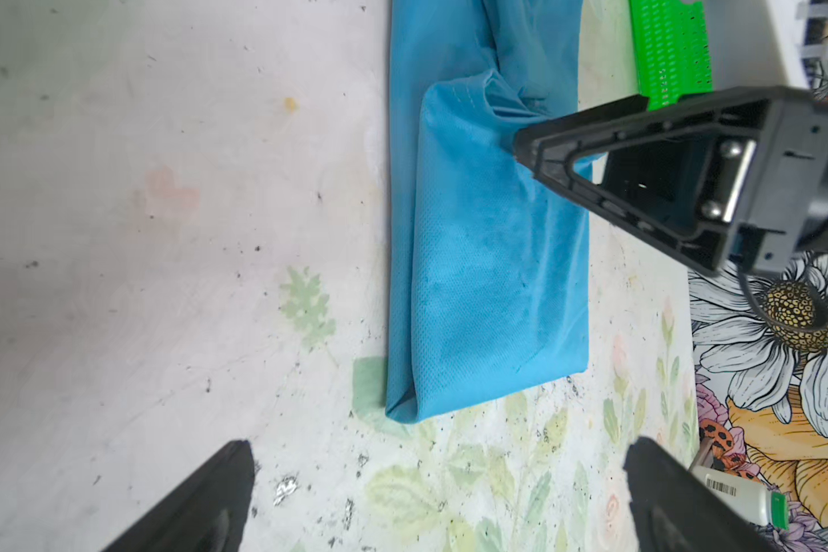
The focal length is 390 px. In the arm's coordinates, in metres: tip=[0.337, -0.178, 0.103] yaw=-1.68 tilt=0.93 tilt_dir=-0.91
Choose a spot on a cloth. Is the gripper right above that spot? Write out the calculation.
Cloth: at (487, 332)
Where the gripper would land: (283, 399)
Error right in the image ≈ 0.107 m
Error up in the image ≈ 0.020 m
Image right, in the arm's axes = (cos(yaw), sin(yaw)) = (cos(-1.68), sin(-1.68)) = (-0.109, -0.994)
Image up, in the arm's axes = (-sin(yaw), cos(yaw)) = (0.994, -0.109)
Move = error right × image right + error up × image up = 0.107 × (-0.109, -0.994) + 0.020 × (0.994, -0.109) = (0.008, -0.109) m
Target = tip + move = (0.337, -0.178) + (0.008, -0.109) = (0.345, -0.287) m
Length of the move = √(0.008² + (-0.109)²) = 0.109 m
Lined up (within 0.02 m)? 0.109 ≥ 0.02, so no
